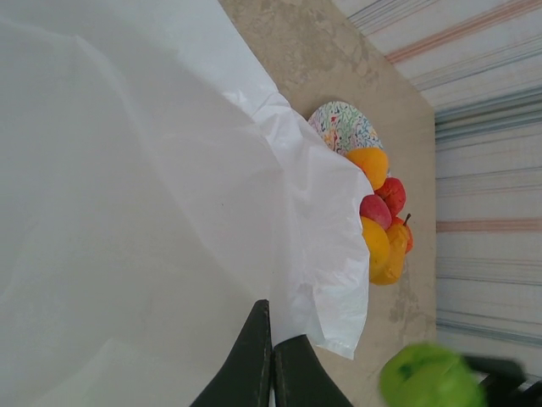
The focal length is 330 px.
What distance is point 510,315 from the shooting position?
657mm

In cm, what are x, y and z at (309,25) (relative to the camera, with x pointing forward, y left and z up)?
(44.8, -5.7, 24.1)

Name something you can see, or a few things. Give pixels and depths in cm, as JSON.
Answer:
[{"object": "speckled multicoloured plate", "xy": [339, 126], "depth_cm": 47.3}, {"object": "apple", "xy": [423, 376], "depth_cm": 23.1}]

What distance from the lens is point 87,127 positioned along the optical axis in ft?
0.794

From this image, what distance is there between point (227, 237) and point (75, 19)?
0.208 meters

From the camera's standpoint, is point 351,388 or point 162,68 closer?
point 162,68

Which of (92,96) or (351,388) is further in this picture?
(351,388)

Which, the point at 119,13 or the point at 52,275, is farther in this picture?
the point at 119,13

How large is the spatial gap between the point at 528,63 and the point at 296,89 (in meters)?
0.480

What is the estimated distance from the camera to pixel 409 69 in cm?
64.2

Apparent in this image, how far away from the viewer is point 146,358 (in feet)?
0.838

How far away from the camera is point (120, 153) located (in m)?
0.257

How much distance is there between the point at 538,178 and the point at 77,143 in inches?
31.85

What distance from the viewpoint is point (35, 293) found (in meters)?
0.211

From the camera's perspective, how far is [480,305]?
0.694 meters

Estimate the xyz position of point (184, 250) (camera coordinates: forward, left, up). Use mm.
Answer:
(285, 72, -42)

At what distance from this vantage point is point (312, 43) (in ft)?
1.482

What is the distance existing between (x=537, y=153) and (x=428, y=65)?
300mm
